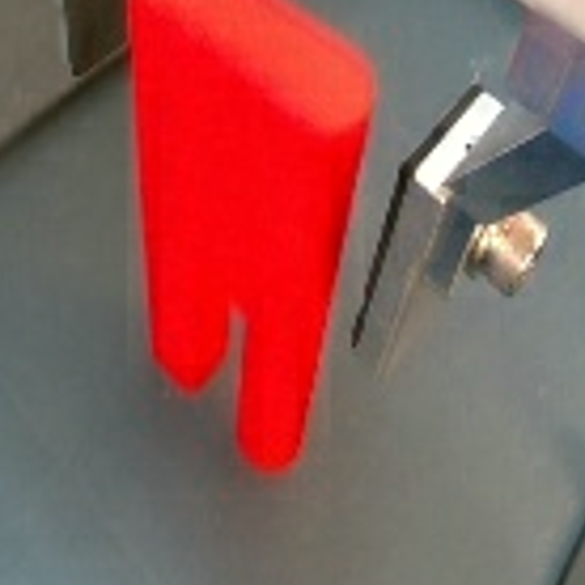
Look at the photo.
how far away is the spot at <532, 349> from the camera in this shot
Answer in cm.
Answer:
23 cm
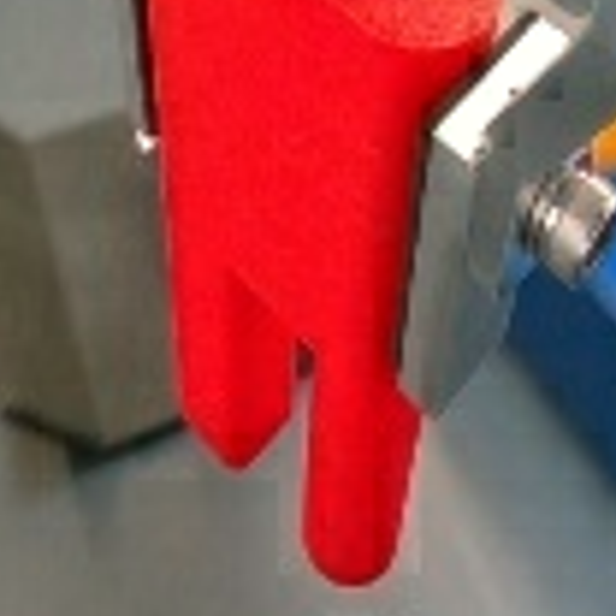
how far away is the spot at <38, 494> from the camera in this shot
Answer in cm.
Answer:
30 cm
